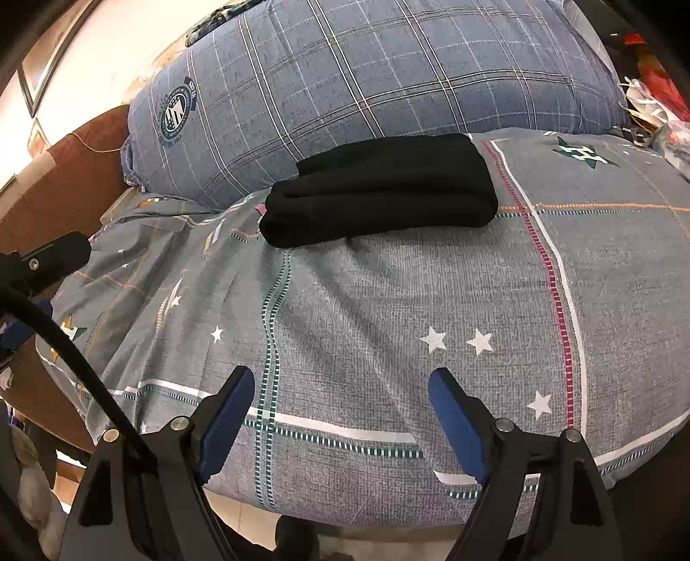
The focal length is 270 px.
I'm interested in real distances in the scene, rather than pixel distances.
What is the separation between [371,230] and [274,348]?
0.414 feet

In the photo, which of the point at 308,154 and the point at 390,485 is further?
the point at 308,154

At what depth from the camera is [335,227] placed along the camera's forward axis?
222mm

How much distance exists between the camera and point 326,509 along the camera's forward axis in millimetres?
134

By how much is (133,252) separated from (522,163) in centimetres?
65.3

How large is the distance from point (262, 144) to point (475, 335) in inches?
19.81

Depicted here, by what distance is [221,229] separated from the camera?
1.333 feet

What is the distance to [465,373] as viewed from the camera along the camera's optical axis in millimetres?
142

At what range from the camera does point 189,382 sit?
0.22 metres

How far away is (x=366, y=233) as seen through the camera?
0.23 metres

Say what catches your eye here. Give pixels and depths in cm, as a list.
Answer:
- black pants (380, 190): 20.9 cm
- bed sheet (388, 302): 18.7 cm

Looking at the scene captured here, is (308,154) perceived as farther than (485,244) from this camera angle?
Yes

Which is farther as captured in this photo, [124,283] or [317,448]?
[124,283]

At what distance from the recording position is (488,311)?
0.512 ft

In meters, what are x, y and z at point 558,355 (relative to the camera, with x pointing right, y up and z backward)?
(0.135, -0.037, -0.121)

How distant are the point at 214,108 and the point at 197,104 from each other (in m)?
0.06

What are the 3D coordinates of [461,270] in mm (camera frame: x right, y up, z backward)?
(88, 18, -180)

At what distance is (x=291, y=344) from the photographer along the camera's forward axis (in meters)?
0.20
